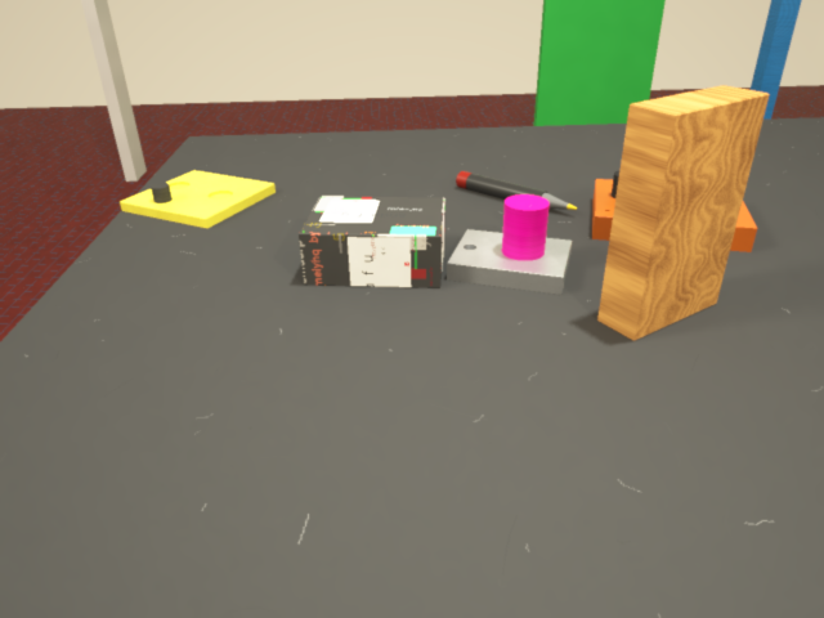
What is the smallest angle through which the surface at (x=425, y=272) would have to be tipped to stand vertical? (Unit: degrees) 0 degrees
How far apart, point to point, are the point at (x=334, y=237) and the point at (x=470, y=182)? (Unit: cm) 23.4 centimeters
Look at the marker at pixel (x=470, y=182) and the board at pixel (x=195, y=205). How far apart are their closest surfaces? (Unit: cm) 19.0 centimeters
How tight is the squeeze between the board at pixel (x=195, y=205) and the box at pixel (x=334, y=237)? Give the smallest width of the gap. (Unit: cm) 11.8 centimeters
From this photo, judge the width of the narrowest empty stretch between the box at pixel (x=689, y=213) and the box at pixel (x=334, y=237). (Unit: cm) 11.8 centimeters
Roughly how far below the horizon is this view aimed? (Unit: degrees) 30 degrees
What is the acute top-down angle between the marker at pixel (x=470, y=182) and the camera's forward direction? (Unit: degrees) 48 degrees
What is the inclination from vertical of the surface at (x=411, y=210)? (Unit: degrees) 90 degrees
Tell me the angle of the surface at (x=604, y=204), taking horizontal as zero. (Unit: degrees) 0 degrees
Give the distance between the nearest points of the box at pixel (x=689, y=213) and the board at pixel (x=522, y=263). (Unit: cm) 4.2 centimeters
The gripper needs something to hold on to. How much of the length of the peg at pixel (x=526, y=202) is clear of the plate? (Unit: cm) 4.1 centimeters
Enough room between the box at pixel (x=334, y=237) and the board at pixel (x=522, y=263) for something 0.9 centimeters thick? No
